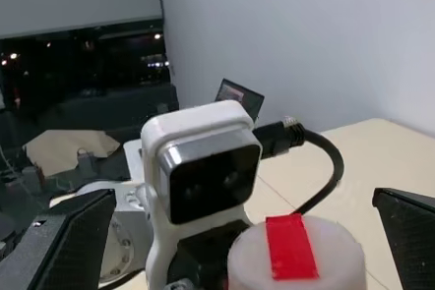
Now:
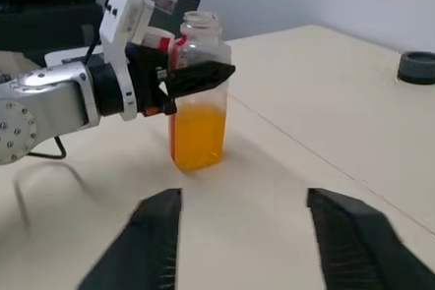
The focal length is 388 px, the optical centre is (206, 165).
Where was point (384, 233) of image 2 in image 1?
on the gripper
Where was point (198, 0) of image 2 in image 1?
[262, 97]
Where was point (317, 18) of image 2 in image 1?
[381, 111]
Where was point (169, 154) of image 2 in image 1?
hidden
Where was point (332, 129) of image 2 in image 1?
hidden
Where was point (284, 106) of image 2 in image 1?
[346, 219]
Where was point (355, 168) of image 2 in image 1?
out of view
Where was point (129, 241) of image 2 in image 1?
on the gripper
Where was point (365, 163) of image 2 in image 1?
out of view
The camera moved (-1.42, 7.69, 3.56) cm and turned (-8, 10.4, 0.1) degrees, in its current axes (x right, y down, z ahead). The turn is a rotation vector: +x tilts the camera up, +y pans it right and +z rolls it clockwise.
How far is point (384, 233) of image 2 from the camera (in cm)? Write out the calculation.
In image 1: it moves with the camera, so can't triangulate
Estimated depth ≈ 7.2 cm
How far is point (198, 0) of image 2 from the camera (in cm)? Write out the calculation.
In image 1: (262, 97)
Lens distortion: small
With the camera's turn undone = (262, 97) rotated by (8, -10.4, -0.1) degrees = (192, 40)
Parallax in y = 40 - 0 = 40 px
Pixels from centre = 40 - 165 = -125 px
Depth = (focal length × move down - pixels from centre × move ahead) / parallax = (388 × 7.69 - (-125) × 3.56) / 40 = (2983.72 - (-445)) / 40 = 3428.72 / 40 = 85.7 cm
